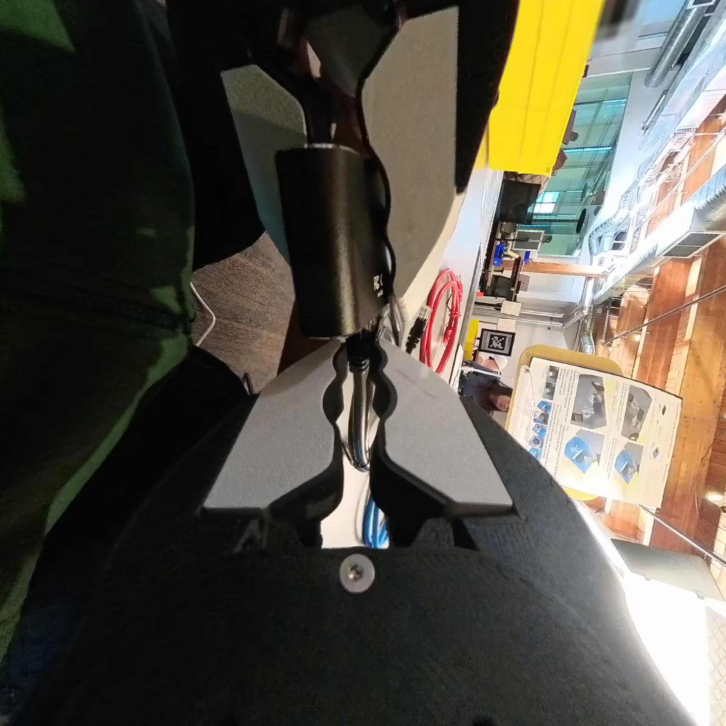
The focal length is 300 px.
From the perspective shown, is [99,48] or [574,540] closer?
[574,540]

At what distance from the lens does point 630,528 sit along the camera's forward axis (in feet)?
14.157

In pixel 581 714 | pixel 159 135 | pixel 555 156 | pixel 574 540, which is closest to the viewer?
pixel 581 714

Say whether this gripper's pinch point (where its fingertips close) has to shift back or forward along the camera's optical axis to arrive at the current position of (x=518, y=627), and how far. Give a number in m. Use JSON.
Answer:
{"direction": "back", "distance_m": 0.100}

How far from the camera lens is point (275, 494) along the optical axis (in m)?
0.066

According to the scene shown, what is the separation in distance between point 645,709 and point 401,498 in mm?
43

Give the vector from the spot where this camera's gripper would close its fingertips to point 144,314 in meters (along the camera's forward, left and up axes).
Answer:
(0.011, 0.110, 0.016)

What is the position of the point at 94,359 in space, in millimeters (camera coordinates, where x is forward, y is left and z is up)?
(139, 123, 2)

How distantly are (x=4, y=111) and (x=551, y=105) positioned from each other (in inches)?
20.96

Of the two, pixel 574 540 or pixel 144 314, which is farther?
pixel 144 314

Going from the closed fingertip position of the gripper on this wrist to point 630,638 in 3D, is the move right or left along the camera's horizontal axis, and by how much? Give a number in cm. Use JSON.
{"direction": "right", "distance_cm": 4.2}

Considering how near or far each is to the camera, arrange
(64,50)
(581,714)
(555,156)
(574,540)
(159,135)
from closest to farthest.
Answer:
(581,714) < (574,540) < (64,50) < (159,135) < (555,156)

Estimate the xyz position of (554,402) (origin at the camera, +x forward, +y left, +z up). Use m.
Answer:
(0.731, -0.460, -0.094)

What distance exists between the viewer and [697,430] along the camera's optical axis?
3544mm

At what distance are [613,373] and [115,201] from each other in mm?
925

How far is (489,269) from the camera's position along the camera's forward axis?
169.86 inches

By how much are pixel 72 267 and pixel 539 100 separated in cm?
53.3

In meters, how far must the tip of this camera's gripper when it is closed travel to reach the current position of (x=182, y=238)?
0.114

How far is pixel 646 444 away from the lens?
0.736 metres

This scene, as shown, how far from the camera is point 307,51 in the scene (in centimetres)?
10.1

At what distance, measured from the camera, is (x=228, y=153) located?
106 millimetres

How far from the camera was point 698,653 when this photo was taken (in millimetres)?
501

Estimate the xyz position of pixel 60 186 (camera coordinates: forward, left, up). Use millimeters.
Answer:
(117, 116, 68)

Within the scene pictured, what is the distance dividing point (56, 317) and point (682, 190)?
7.030 metres

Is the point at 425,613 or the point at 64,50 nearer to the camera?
the point at 425,613

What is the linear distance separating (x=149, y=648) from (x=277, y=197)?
12.1 cm

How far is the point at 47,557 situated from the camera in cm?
19.1
